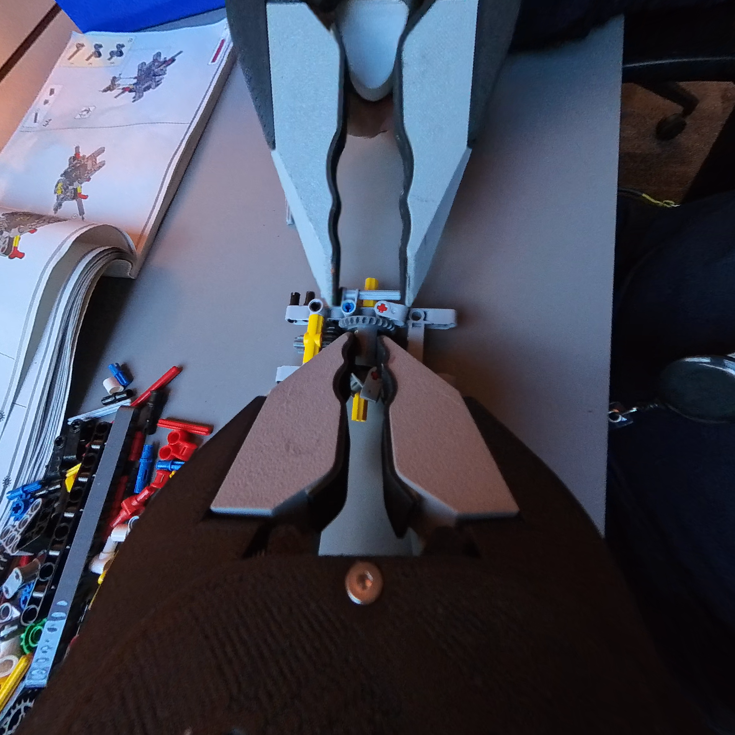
closer one? the spot at pixel x=689, y=154 / the dark grey shaft @ x=368, y=346
Answer:
the dark grey shaft @ x=368, y=346
closer one? the grey gear @ x=364, y=323 / the grey table @ x=238, y=278
Answer:
the grey gear
closer one? the spot at pixel x=678, y=23 / the spot at pixel x=173, y=507
Answer:
the spot at pixel x=173, y=507
closer one? the spot at pixel x=627, y=545 / the spot at pixel x=100, y=479
Answer:
the spot at pixel x=100, y=479
Let me know the depth of the spot at pixel x=659, y=506.
Answer:
161 mm
What's the camera depth reading for the spot at pixel x=168, y=413?
Answer:
174 mm
